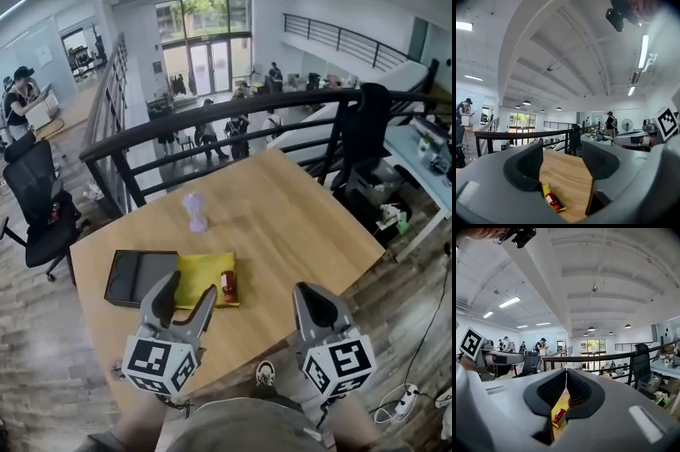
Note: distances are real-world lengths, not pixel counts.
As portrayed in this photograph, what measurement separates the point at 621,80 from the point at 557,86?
4.401 meters

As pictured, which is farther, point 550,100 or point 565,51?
point 550,100

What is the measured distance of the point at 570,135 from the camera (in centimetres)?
125.2

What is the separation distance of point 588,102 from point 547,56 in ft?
16.764

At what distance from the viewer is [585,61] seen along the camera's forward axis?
95.52 inches

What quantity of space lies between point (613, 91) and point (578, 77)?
3.400 m

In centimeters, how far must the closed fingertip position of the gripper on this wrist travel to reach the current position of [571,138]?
122.0

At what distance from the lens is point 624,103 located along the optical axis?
4.498 metres

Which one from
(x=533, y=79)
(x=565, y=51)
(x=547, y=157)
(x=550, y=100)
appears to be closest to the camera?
(x=547, y=157)

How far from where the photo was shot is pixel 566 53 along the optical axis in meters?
2.058

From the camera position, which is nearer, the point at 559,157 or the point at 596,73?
the point at 559,157

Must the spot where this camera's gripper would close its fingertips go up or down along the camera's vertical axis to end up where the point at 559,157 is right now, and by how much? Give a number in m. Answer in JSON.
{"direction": "down", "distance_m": 0.528}

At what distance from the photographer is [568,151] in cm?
153.0

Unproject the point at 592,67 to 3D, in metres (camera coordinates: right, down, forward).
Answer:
(1.206, -2.134, 2.772)

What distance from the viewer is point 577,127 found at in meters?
1.466

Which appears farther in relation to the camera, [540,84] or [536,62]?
[540,84]

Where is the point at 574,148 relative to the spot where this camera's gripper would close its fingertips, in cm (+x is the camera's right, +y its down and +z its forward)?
(11.7, 65.1, 106.4)

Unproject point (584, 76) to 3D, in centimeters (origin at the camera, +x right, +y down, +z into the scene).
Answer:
(95.9, -207.4, 357.2)

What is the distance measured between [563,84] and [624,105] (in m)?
5.168

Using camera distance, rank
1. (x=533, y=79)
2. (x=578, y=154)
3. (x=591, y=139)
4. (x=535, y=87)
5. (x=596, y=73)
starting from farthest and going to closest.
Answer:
(x=535, y=87) → (x=533, y=79) → (x=596, y=73) → (x=591, y=139) → (x=578, y=154)

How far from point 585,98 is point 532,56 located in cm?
553.7

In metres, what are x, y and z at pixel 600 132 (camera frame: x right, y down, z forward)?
(1.037, 0.659, 1.943)

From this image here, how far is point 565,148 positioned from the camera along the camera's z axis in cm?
145.3

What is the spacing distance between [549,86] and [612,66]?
4.397 meters

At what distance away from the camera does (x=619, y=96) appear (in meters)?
4.763

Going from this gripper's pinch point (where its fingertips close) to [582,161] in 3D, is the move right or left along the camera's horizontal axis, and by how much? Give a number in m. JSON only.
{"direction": "right", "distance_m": 0.172}

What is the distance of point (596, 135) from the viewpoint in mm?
1724
